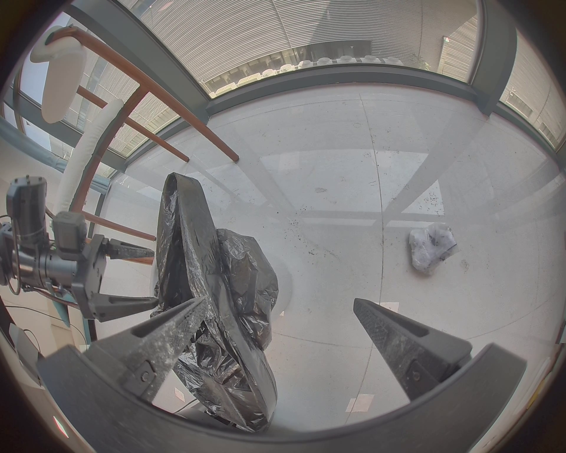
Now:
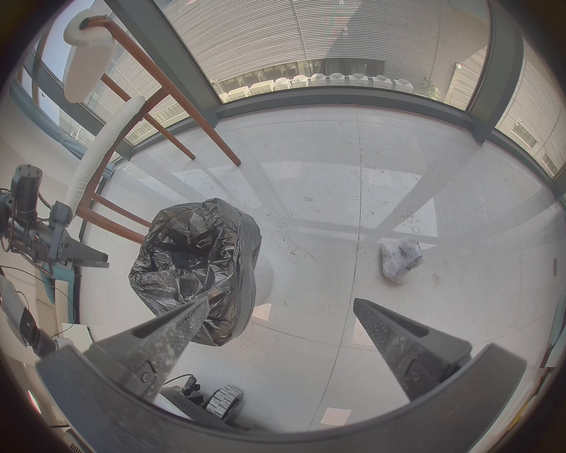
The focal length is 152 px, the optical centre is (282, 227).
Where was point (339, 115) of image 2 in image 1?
[339, 95]
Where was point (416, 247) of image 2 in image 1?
[449, 234]
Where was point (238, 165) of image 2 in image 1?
[236, 162]
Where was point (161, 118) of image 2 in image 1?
[151, 126]
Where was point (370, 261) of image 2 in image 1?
[398, 253]
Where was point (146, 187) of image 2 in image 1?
[144, 198]
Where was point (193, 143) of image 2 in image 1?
[185, 145]
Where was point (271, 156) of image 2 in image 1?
[273, 147]
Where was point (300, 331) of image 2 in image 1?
[328, 337]
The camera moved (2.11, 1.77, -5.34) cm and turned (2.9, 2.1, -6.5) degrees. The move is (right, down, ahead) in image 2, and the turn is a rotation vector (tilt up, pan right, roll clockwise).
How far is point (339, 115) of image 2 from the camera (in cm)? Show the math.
Match in image 1: (339, 95)
Lens distortion: too large to triangulate
Depth: about 57.4 cm
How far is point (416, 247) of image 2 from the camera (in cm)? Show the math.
Match in image 1: (449, 234)
Lens distortion: too large to triangulate
Depth: about 26.5 cm
